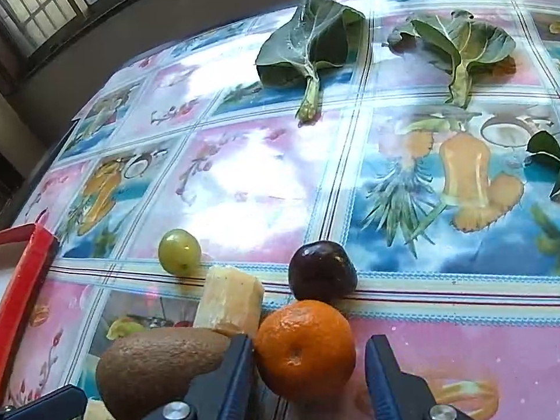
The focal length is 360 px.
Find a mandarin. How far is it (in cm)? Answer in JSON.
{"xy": [303, 346], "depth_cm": 11.2}
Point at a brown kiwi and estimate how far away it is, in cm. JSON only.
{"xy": [148, 370], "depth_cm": 11.1}
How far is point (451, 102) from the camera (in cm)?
20.2
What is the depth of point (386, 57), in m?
0.257
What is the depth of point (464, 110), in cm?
19.5
